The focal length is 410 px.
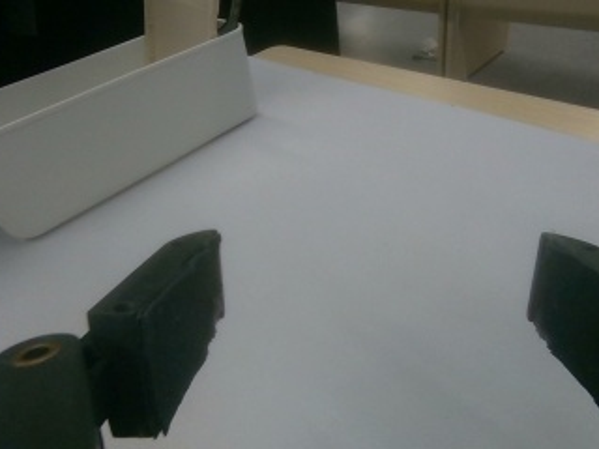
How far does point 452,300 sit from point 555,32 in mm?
2596

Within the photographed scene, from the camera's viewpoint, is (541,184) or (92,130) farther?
(92,130)

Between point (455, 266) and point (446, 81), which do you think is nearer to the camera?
point (455, 266)

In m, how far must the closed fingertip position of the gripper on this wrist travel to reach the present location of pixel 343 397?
0.13

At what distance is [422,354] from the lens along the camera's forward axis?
0.727 ft

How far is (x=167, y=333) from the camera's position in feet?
0.23

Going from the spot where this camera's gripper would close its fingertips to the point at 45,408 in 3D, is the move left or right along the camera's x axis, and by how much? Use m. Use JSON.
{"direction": "left", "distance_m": 0.050}

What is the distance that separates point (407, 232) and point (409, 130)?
14.5cm

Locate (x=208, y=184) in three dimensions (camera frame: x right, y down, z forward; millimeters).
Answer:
(-82, -37, 383)

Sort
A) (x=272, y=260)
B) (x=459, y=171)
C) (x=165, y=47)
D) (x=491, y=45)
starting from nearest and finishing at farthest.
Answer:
(x=272, y=260) → (x=459, y=171) → (x=165, y=47) → (x=491, y=45)

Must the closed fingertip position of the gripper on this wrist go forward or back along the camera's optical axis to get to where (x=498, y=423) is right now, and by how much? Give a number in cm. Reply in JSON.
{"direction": "forward", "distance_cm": 7.6}

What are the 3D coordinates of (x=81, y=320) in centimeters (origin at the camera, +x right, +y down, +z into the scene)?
(-14.6, 6.5, 28.8)

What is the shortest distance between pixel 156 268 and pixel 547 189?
310 millimetres

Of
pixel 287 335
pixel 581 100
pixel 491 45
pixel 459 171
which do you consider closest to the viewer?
pixel 287 335

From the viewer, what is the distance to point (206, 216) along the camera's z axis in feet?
1.14

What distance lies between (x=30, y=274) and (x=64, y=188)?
74 millimetres

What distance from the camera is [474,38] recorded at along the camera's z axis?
1.84 meters

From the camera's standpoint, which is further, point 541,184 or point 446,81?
point 446,81

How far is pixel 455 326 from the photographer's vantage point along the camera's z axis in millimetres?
230

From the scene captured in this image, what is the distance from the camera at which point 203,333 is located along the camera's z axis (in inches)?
3.39

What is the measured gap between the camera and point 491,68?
1.98 metres

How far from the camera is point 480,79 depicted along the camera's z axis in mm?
1911

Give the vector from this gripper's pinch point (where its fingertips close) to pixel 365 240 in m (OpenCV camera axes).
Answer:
(0.029, 0.005, 0.183)

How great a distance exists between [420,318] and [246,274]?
12.4 centimetres

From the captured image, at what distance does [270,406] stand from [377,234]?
13.9 centimetres

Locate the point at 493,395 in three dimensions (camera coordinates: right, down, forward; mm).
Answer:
(98, 87, 197)

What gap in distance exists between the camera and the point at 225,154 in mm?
417
